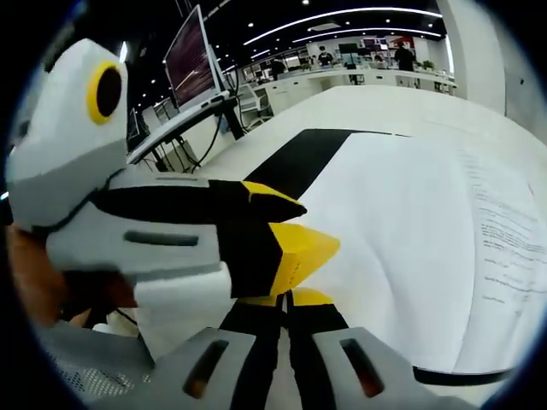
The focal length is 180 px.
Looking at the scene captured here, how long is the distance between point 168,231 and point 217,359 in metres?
0.054

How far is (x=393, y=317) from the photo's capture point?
80 mm

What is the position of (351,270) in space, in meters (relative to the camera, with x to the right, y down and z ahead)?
(0.050, 0.043, 0.116)

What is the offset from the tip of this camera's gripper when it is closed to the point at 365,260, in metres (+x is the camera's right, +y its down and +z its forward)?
(0.058, -0.025, -0.008)

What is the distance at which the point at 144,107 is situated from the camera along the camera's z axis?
3629 millimetres

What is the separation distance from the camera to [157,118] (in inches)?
159.94

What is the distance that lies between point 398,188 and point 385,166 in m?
0.043

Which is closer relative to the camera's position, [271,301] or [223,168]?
[271,301]

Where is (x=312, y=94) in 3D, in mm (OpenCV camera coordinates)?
(435, -1564, 2069)

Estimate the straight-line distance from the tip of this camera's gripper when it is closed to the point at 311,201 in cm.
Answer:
9.7

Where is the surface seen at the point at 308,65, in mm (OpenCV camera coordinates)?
(820, -4135, 3915)

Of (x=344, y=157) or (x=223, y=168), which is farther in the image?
(x=223, y=168)

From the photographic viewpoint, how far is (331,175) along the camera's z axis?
0.208m

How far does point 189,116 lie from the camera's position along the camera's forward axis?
0.275 meters

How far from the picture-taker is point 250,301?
0.275 ft

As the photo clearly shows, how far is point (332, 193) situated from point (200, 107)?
28.8cm

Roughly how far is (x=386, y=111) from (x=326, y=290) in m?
0.438

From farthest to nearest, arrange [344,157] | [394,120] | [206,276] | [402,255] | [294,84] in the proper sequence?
1. [294,84]
2. [394,120]
3. [344,157]
4. [402,255]
5. [206,276]

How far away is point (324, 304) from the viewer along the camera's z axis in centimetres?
8.4

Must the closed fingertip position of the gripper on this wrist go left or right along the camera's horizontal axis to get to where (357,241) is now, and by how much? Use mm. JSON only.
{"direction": "right", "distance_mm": 57}

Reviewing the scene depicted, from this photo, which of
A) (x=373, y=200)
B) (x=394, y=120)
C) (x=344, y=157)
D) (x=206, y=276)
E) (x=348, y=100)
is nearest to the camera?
(x=206, y=276)

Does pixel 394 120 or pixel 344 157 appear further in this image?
pixel 394 120

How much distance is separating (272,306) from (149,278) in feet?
0.206

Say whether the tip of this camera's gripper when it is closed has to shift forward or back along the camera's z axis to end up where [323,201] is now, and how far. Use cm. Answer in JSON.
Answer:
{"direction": "forward", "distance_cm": 5.4}

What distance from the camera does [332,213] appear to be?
0.163 meters

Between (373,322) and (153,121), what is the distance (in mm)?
6185

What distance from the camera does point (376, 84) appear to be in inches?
58.37
